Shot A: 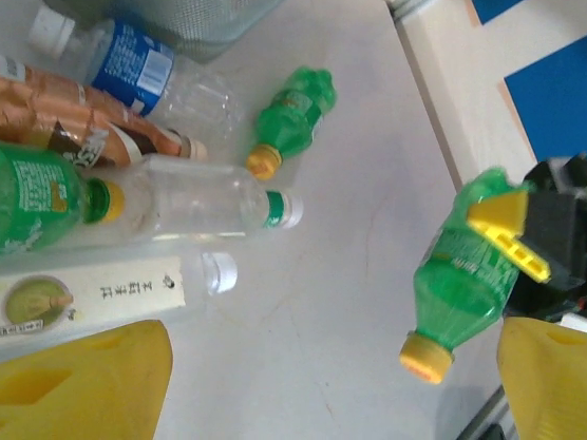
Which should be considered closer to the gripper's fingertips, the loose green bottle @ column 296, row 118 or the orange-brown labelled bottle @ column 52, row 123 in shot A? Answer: The orange-brown labelled bottle.
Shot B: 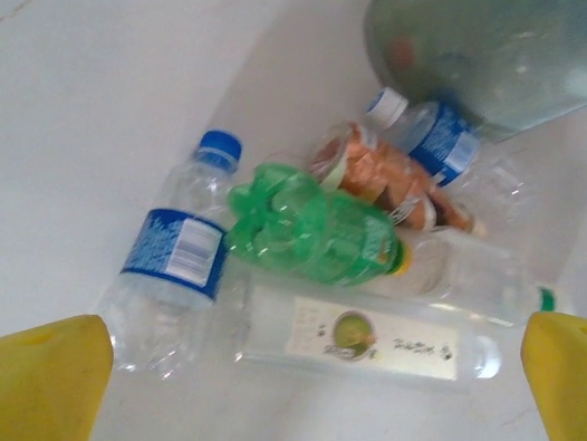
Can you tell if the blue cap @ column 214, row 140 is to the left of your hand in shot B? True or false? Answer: True.
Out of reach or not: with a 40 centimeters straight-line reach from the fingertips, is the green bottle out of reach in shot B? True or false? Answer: False.
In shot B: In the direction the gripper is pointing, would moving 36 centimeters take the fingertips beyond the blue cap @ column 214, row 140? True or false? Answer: True.
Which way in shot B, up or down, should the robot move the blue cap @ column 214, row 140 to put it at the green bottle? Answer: Down.
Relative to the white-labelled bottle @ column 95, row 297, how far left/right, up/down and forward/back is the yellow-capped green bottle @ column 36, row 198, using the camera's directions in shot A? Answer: Left: 2.1 centimeters / up: 5.6 centimeters / back: 1.7 centimeters.
